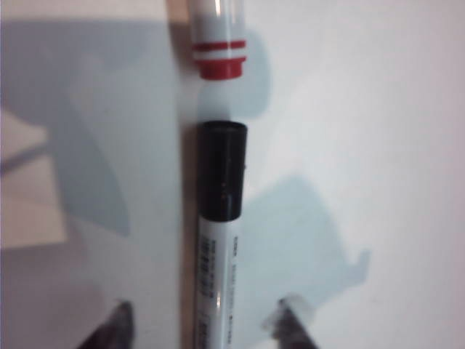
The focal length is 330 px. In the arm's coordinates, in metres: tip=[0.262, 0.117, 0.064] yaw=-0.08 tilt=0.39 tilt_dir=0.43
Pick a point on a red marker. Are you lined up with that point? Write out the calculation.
Red marker: pixel (216, 19)
Going straight down, the gripper lands at: (182, 233)
Gap right in the picture ≈ 0.011 m
Gap up in the picture ≈ 0.076 m
Picture right, in the arm's axes = (cos(yaw), sin(yaw)) = (cos(-0.08), sin(-0.08)) = (0.997, -0.080)
Picture up, in the arm's axes = (-sin(yaw), cos(yaw)) = (0.080, 0.997)
Move = gap right × picture right + gap up × picture up = 0.011 × (0.997, -0.080) + 0.076 × (0.080, 0.997) = (0.017, 0.075) m
New position = tip + move = (0.262, 0.117) + (0.017, 0.075) = (0.279, 0.192) m
Distance to move = √(0.017² + 0.075²) = 0.077 m
Lined up (within 0.02 m)? 0.077 ≥ 0.02, so no
